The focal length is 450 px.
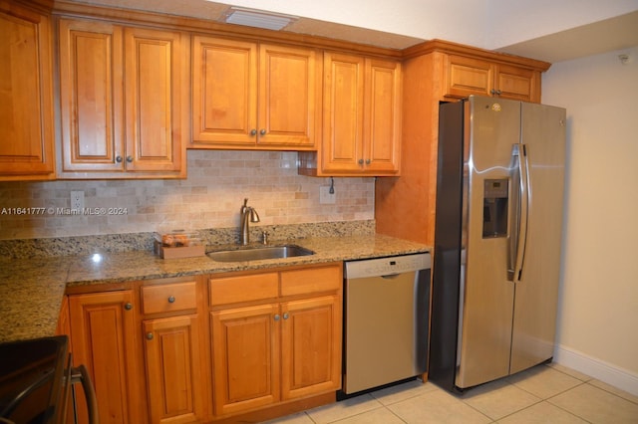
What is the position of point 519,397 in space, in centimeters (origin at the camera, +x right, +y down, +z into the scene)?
(122, 113, 275)

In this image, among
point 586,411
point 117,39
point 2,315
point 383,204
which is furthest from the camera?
point 383,204

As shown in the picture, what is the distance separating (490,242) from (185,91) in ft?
6.32

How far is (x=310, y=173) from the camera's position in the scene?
286 centimetres

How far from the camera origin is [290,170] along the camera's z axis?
3.02 metres

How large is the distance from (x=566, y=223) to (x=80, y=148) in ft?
10.1

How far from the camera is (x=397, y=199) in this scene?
10.1 feet

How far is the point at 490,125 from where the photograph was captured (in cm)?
261

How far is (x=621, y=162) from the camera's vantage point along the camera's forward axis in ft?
9.29

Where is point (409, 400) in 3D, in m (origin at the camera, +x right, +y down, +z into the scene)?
(0.54, 1.13, 2.70)

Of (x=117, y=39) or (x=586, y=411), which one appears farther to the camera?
(x=586, y=411)

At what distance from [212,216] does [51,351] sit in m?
1.61

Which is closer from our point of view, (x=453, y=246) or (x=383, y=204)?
(x=453, y=246)

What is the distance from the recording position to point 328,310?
2.54m

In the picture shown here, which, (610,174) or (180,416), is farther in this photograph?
(610,174)

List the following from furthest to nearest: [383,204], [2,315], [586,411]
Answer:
[383,204] > [586,411] > [2,315]

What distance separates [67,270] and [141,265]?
326mm

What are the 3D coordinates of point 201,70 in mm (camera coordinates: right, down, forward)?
(-615, -746, 2373)

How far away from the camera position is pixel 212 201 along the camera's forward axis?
280 centimetres

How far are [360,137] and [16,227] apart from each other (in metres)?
1.98

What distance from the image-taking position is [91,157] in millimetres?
2207

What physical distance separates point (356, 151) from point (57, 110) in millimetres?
1638

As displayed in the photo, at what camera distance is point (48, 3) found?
2.01 metres
